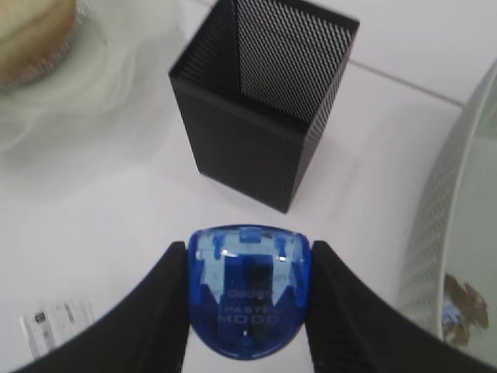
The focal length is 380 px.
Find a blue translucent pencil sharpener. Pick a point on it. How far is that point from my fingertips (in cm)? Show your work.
Where the fingertips would meet: pixel (246, 251), depth ≈ 12.1 cm
Blue translucent pencil sharpener: pixel (248, 290), depth ≈ 10.4 cm
Forward = object depth - fingertip depth = 10.4 - 12.1 = -1.7 cm
Right of the fingertips ≈ 0.1 cm
Down from the fingertips ≈ 0.7 cm
Straight-line distance = √(forward² + right² + down²) = √((-1.7)² + 0.1² + 0.7²) = 1.8 cm
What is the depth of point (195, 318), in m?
0.105
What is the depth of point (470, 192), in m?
0.266
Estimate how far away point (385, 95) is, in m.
0.301
